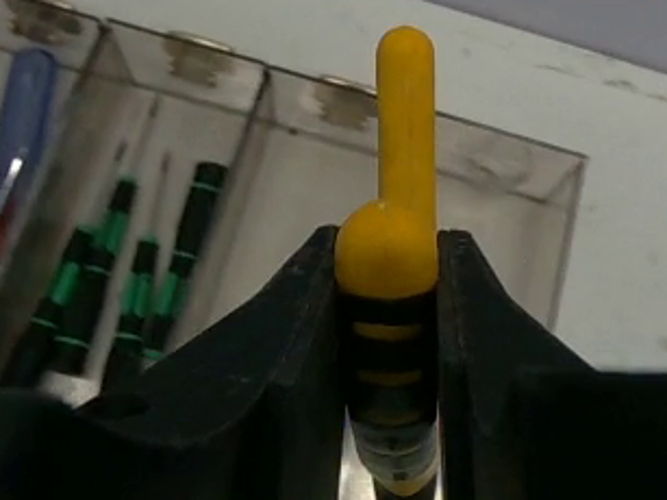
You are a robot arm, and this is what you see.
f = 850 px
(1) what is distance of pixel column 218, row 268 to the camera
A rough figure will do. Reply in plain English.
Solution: About 43 cm from the camera.
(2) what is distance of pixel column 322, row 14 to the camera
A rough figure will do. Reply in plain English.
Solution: About 48 cm from the camera.
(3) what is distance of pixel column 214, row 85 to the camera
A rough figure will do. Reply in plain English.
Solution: About 43 cm from the camera.
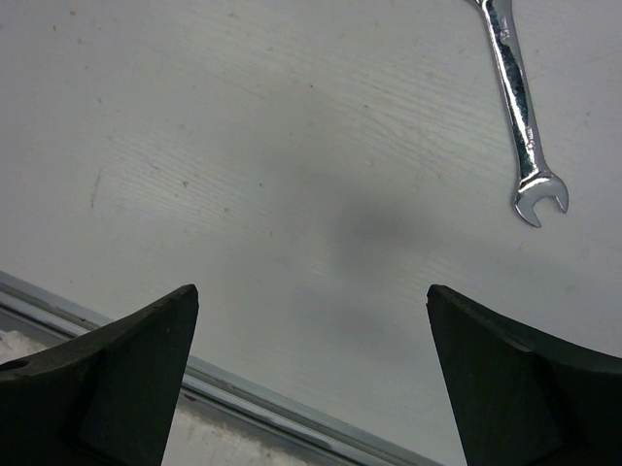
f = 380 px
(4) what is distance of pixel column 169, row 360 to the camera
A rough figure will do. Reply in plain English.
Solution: About 12 cm from the camera.
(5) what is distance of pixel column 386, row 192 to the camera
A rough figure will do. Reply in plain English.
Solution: About 23 cm from the camera.
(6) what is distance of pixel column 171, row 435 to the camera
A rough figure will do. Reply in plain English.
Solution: About 28 cm from the camera.
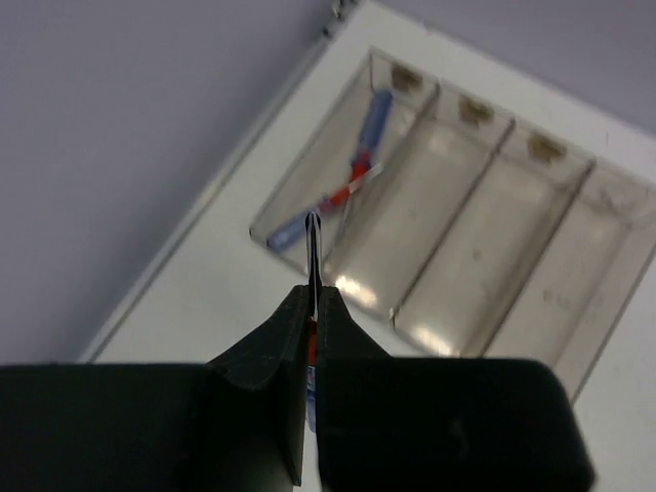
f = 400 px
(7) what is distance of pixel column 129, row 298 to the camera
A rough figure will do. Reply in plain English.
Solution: About 44 cm from the camera.
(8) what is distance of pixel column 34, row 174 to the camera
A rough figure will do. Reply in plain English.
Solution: About 31 cm from the camera.
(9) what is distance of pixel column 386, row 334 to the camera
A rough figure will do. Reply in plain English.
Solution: About 40 cm from the camera.
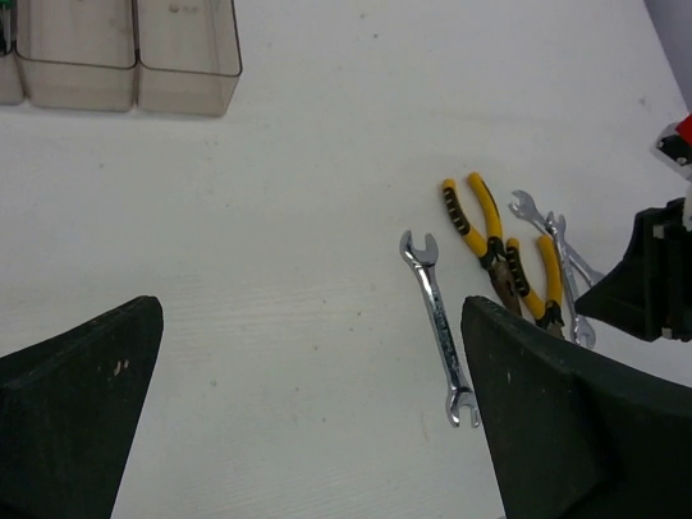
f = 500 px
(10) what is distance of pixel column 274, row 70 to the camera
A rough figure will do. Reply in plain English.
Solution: About 47 cm from the camera.
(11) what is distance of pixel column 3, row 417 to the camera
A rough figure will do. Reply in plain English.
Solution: About 8 cm from the camera.
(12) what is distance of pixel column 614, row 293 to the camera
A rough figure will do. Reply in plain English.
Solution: About 42 cm from the camera.
